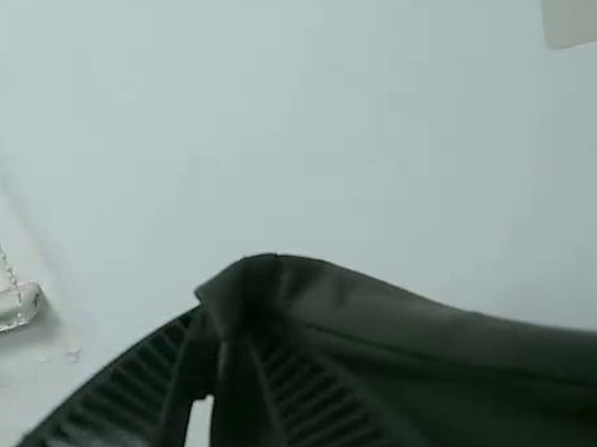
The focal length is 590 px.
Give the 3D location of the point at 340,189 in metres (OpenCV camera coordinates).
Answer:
(0.039, -0.032, 0.557)

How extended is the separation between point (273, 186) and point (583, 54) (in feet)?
0.948

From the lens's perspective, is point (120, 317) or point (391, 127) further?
point (120, 317)

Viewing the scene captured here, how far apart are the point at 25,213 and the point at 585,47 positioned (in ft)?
1.713

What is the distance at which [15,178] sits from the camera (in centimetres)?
53.4

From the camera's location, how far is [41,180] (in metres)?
0.536

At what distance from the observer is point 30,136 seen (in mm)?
520

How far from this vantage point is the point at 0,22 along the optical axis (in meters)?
0.483

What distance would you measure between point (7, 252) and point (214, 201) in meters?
0.210

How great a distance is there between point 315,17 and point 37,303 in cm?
38.2

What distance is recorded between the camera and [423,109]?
0.536 m

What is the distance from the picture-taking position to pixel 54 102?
1.676ft

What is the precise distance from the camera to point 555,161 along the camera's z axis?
55.5 centimetres

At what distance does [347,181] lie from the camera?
1.820 ft

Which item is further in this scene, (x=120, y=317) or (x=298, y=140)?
(x=120, y=317)

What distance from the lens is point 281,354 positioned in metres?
0.112

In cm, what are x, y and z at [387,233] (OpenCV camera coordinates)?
(8.5, 1.0, 57.4)

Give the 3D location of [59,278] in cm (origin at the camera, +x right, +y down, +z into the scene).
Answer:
(-23.6, 5.5, 57.2)

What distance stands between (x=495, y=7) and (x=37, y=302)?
50.2cm

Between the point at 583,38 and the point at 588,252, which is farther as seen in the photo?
the point at 588,252

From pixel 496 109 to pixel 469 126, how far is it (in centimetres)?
2.7
